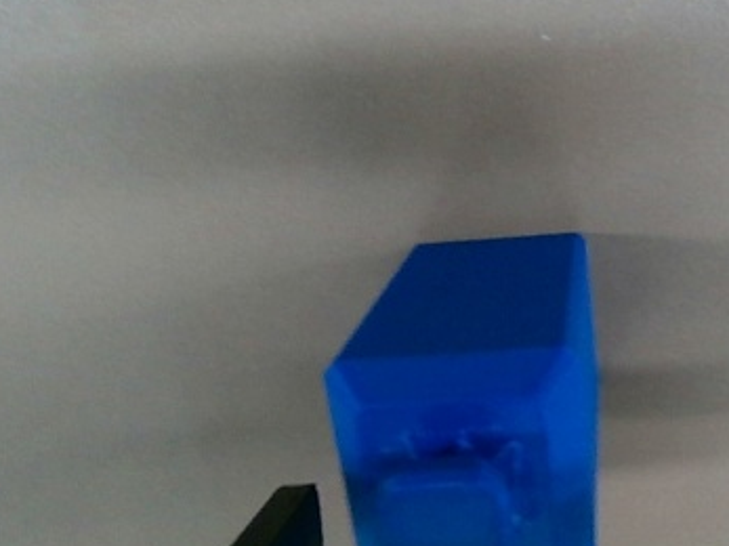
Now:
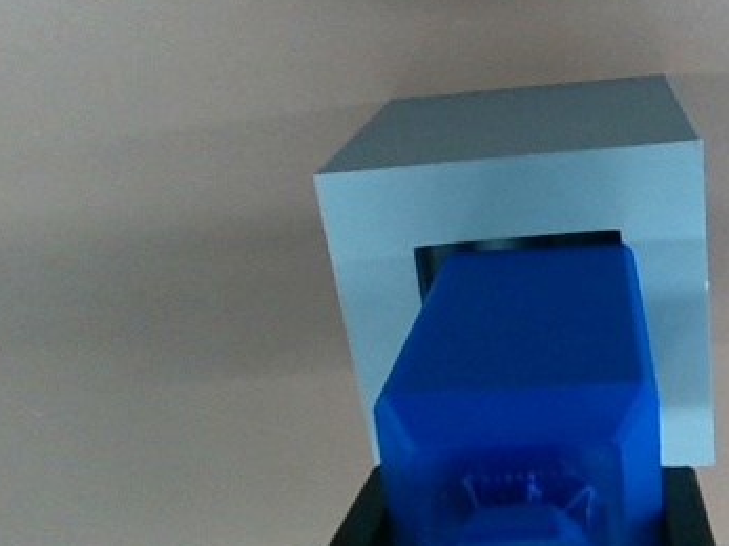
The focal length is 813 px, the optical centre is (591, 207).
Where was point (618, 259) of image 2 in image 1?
moved
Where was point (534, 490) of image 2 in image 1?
moved
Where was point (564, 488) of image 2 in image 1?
moved
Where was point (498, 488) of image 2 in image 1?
moved
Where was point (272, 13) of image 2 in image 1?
out of view
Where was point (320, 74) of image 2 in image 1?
out of view
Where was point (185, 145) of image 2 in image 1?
out of view
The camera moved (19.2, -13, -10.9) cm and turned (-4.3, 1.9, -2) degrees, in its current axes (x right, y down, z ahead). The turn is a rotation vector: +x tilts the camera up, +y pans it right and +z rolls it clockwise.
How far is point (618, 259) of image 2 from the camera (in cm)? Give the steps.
Same point in image 1: it moved, so can't triangulate
Depth by eye: about 18.3 cm
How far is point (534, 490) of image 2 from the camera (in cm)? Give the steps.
Same point in image 1: it moved, so can't triangulate
Depth by eye: about 13.2 cm
